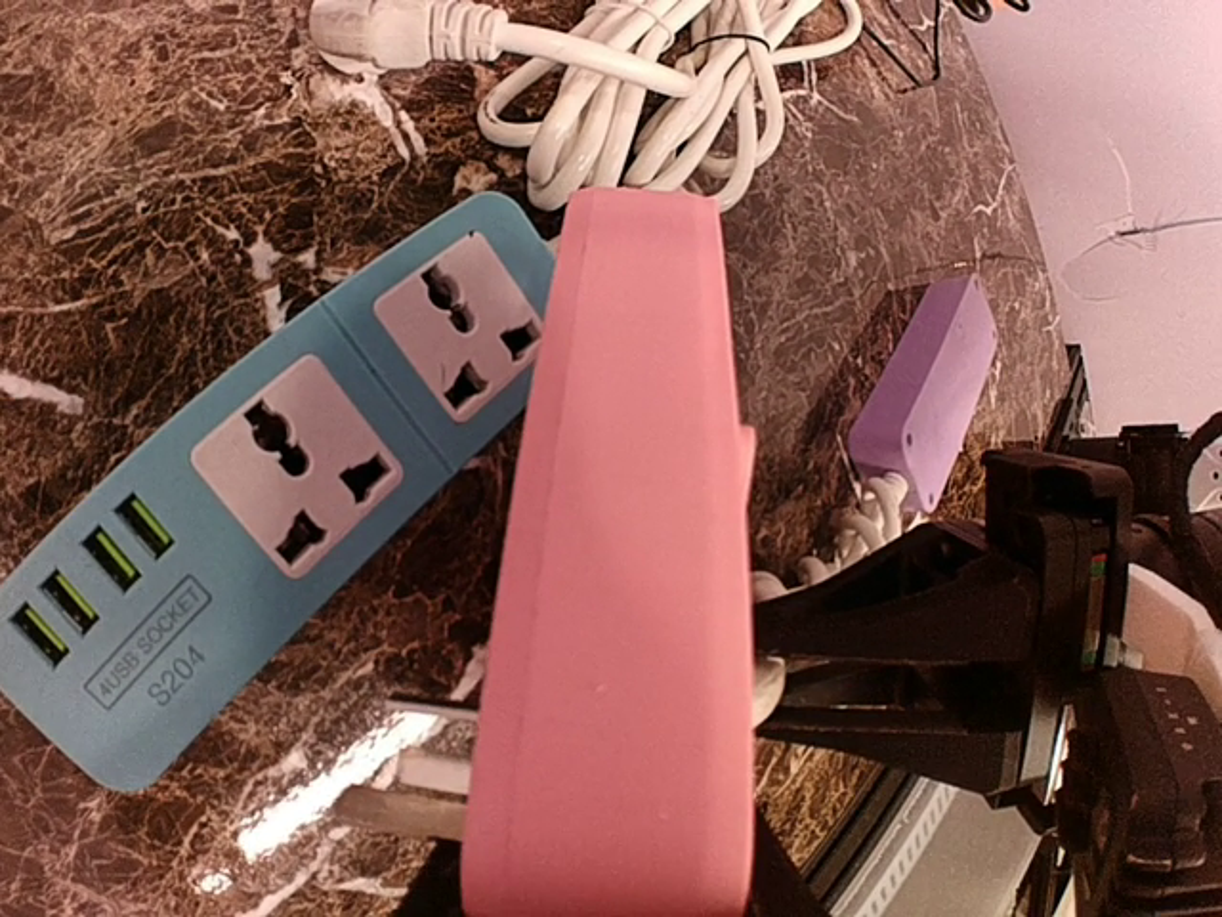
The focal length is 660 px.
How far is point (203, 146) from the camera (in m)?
0.132
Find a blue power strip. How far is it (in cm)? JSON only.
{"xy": [149, 606], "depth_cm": 10.2}
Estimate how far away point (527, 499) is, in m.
0.080
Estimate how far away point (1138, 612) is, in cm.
12.3
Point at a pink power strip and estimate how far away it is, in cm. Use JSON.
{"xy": [608, 810], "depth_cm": 5.9}
